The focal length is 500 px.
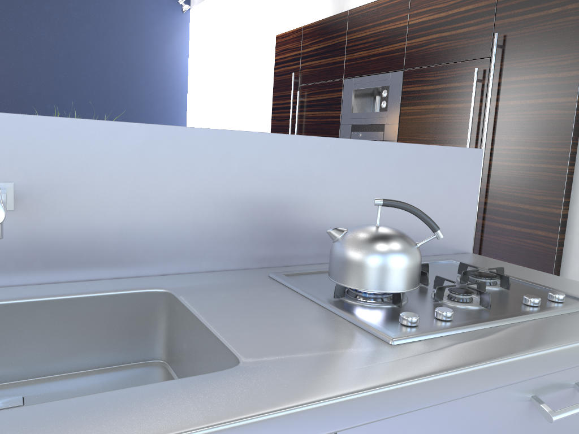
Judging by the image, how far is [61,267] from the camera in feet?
3.93

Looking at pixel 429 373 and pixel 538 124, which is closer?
pixel 429 373

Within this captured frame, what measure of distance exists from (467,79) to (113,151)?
2.76 m

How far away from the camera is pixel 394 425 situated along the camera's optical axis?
32.5 inches

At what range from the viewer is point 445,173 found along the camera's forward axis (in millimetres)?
1770

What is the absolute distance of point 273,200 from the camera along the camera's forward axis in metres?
1.45

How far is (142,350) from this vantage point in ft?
3.99

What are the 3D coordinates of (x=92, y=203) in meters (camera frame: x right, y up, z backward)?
(-0.48, 0.03, -1.21)

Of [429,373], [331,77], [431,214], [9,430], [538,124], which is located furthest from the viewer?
[331,77]

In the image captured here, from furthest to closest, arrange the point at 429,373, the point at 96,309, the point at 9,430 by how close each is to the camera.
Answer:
1. the point at 96,309
2. the point at 429,373
3. the point at 9,430

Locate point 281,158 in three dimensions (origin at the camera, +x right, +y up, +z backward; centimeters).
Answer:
(-2, 17, -144)

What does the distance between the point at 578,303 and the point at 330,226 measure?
2.28 ft

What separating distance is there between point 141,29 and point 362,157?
661cm

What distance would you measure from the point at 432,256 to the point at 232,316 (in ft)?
3.20

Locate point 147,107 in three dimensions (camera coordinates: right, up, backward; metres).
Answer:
(-2.11, 1.63, -7.42)

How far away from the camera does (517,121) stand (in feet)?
9.85

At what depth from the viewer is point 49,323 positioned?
1.10 m

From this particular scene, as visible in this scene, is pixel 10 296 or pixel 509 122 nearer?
pixel 10 296

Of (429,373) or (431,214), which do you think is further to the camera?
(431,214)

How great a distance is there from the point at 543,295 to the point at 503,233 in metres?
1.89

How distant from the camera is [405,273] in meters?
1.13

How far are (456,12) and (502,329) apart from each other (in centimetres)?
292

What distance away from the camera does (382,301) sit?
118cm
